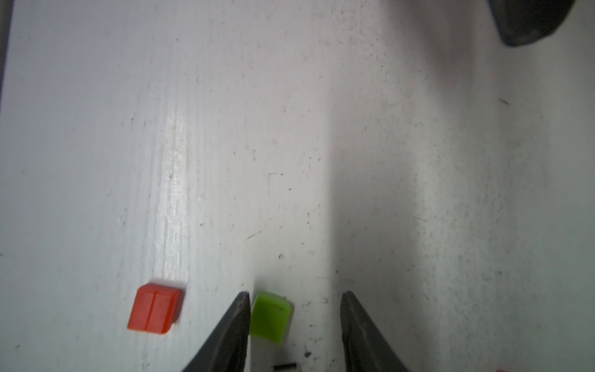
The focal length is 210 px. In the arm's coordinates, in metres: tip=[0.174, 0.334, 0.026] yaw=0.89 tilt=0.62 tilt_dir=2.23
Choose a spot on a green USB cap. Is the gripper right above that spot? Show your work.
Green USB cap: pixel (270, 317)
Spot straight below the gripper: (291, 291)
Gap right in the picture ≈ -0.012 m
Gap up in the picture ≈ -0.008 m
Picture right, in the arm's axes = (cos(yaw), sin(yaw)) = (cos(0.89), sin(0.89)) = (0.629, 0.777)
Picture up, in the arm's axes = (-sin(yaw), cos(yaw)) = (-0.777, 0.629)
Move = gap right × picture right + gap up × picture up = -0.012 × (0.629, 0.777) + (-0.008) × (-0.777, 0.629) = (-0.001, -0.014) m
New position = tip + move = (0.174, 0.334) + (-0.001, -0.014) = (0.173, 0.320) m
Distance to move = √((-0.001)² + (-0.014)²) = 0.014 m
Lined up (within 0.02 m)? 0.014 < 0.02, so yes
